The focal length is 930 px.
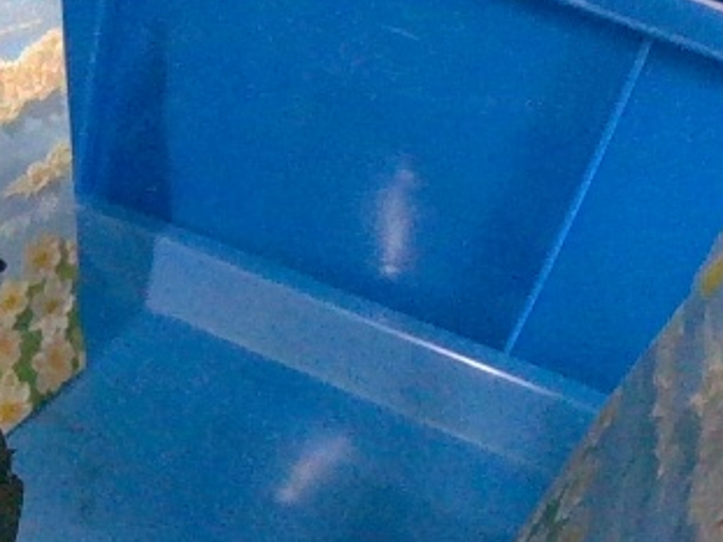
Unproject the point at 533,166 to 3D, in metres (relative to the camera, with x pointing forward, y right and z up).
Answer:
(0.325, 0.059, 0.036)

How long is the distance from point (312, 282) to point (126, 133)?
0.311ft

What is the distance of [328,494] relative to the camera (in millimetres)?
318

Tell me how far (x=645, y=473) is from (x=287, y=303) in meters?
0.182

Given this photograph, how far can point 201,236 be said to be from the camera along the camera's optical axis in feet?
1.258

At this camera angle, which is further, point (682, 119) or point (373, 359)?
point (373, 359)

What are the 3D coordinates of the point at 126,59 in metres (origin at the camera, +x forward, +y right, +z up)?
(0.351, -0.089, 0.080)

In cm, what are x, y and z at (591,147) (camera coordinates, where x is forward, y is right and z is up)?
(31.5, 7.7, 4.1)

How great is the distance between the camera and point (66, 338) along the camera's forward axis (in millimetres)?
325

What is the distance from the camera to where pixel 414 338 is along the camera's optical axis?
1.172ft

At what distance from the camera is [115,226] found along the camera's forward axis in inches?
14.91

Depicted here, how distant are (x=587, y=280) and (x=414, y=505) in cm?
9.9

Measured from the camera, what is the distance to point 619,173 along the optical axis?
1.036ft

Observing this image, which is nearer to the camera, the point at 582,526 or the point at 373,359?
the point at 582,526

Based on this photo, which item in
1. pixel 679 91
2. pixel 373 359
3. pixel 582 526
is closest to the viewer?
pixel 582 526

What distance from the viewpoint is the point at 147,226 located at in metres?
0.379

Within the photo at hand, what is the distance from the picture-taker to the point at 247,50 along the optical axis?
0.337 meters

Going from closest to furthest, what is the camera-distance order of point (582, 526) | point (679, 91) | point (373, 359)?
1. point (582, 526)
2. point (679, 91)
3. point (373, 359)

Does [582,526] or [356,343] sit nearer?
[582,526]

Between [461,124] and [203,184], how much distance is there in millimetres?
109

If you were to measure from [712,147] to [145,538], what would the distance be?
0.216m

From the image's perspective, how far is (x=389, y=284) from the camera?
0.365 metres

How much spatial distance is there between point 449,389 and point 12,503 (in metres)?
0.264
